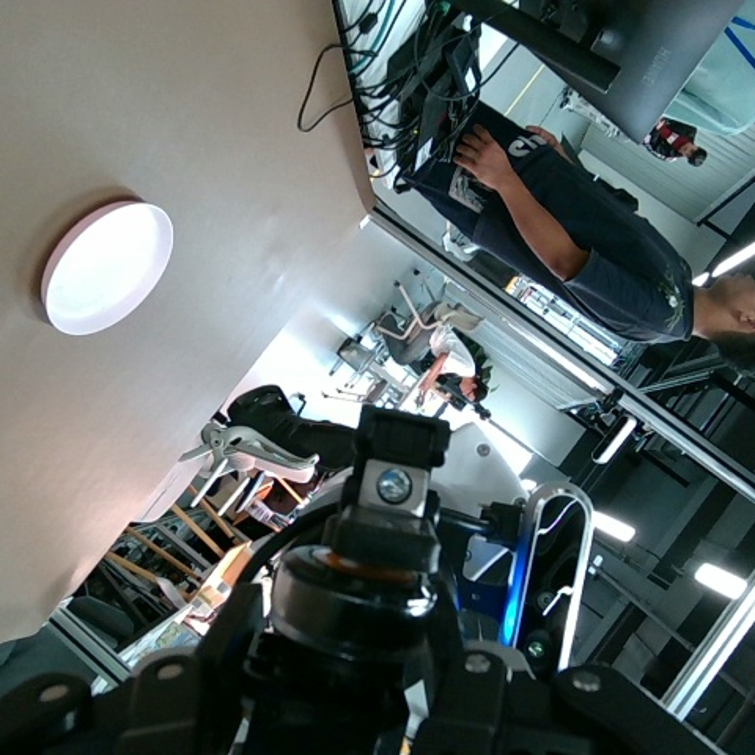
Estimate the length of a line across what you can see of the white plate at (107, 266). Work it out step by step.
Physical size ≈ 17.8 cm
Edge pixels: (49, 322), (162, 209)
Size in the image = sqrt((162 - 49)^2 + (322 - 209)^2) = 160 px
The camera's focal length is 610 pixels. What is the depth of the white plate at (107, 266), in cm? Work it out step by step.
Depth = focal length * physical size / size in the image = 610 * 17.8 / 160 = 67.9 cm
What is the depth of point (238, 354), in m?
1.228
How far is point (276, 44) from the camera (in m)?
0.721
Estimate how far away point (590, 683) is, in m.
0.106
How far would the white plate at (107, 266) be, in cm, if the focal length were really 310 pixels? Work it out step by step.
Depth = focal length * physical size / size in the image = 310 * 17.8 / 160 = 34.5 cm
